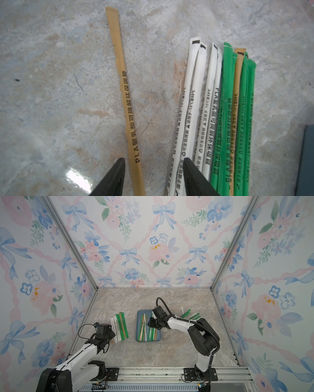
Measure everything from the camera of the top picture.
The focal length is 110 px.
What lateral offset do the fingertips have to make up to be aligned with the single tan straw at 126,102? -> 3.0 cm to the left or so.
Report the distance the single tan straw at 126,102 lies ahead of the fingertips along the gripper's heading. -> 4.0 cm in the pointing direction.
